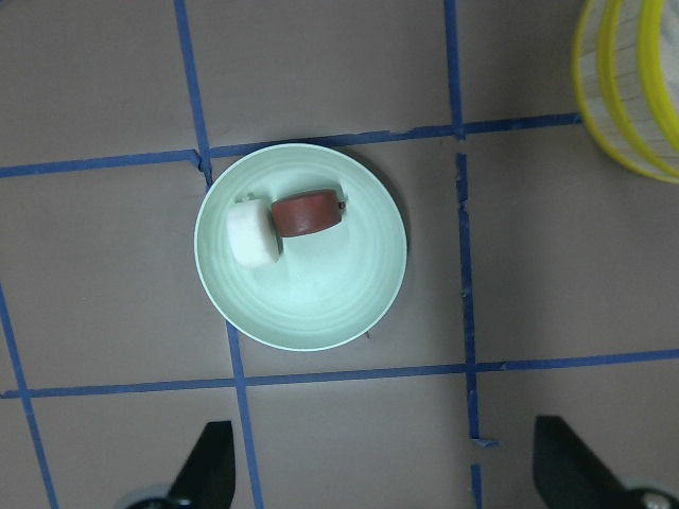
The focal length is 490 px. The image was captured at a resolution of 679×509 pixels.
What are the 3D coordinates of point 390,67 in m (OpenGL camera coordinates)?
(0.042, 0.168, -0.443)

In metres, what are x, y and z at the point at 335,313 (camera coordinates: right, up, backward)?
(-0.008, -0.060, -0.492)

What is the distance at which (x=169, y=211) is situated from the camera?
484 millimetres

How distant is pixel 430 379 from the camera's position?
1.669ft

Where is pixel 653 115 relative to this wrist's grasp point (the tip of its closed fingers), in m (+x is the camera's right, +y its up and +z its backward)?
(0.210, 0.158, -0.190)

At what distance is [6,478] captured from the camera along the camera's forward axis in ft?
1.849

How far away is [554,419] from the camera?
143 mm

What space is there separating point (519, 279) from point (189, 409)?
14.64 inches

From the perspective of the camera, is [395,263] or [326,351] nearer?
[395,263]

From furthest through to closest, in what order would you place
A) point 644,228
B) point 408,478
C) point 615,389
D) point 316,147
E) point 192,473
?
point 408,478
point 615,389
point 644,228
point 316,147
point 192,473

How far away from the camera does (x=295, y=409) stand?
20.66 inches

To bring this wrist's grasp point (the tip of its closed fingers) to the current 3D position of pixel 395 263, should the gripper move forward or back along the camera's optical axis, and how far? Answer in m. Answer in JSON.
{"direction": "forward", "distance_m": 0.309}

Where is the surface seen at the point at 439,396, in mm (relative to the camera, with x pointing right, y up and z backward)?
(100, -149, -512)

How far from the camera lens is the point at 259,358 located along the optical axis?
514 mm

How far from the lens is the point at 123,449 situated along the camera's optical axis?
21.52 inches

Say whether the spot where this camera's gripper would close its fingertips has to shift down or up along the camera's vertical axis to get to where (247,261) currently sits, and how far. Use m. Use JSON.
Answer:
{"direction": "up", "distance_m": 0.051}

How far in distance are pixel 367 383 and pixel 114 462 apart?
0.303 metres

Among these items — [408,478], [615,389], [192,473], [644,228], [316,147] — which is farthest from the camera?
[408,478]

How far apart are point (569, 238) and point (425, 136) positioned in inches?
6.64

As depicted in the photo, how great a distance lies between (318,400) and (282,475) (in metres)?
0.102

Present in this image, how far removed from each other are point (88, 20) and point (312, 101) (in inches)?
8.55

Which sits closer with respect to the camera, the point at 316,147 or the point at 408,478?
the point at 316,147

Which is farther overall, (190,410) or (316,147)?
(190,410)

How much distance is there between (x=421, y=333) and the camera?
1.634ft

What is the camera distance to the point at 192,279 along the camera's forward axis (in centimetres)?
49.8

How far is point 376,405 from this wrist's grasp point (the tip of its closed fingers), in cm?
37.3

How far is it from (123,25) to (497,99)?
1.137 feet
